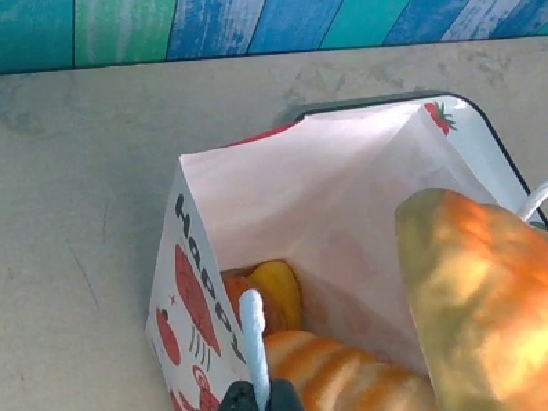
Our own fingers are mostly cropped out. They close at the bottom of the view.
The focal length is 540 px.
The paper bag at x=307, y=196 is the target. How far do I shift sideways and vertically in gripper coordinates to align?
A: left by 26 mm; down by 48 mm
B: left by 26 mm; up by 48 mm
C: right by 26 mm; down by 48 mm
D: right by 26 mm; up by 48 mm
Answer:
C
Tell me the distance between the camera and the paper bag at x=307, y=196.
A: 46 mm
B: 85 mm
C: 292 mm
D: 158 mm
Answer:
C
